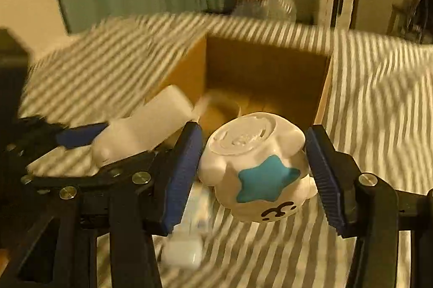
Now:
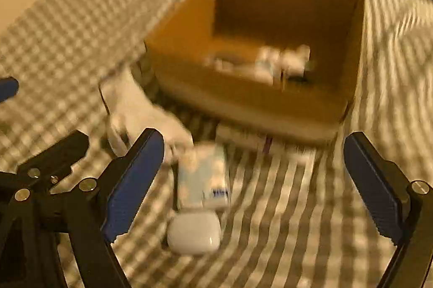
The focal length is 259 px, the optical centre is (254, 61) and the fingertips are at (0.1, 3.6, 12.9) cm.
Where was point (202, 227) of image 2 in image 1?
[188, 249]
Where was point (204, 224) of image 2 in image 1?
[189, 247]
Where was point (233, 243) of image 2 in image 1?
[211, 262]
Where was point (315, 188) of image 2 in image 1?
[279, 222]
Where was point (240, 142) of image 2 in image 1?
[223, 185]
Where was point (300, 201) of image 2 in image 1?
[267, 232]
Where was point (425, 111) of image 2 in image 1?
[383, 159]
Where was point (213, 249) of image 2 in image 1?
[195, 266]
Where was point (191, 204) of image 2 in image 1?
[180, 231]
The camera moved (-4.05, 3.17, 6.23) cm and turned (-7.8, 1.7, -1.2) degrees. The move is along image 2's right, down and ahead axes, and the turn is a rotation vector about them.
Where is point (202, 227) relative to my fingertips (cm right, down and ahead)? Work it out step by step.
Match in image 1: (188, 249)
Lens distortion: too large to triangulate
Depth: about 19.0 cm
Right of the camera: about -4.6 cm
Down from the camera: about 14.6 cm
Offset = (right, down, depth) - fingertips = (-4.6, 14.6, 19.0) - (0.1, 3.6, 12.9) = (-4.7, 11.0, 6.1) cm
Between the fingers? no
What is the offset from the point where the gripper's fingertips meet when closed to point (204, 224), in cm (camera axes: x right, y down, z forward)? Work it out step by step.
Match in image 1: (189, 247)
Lens distortion: too large to triangulate
Depth: about 19.2 cm
Right of the camera: about -4.5 cm
Down from the camera: about 14.4 cm
Offset = (right, down, depth) - fingertips = (-4.5, 14.4, 19.2) - (0.1, 3.6, 12.9) = (-4.6, 10.8, 6.3) cm
Between the fingers? no
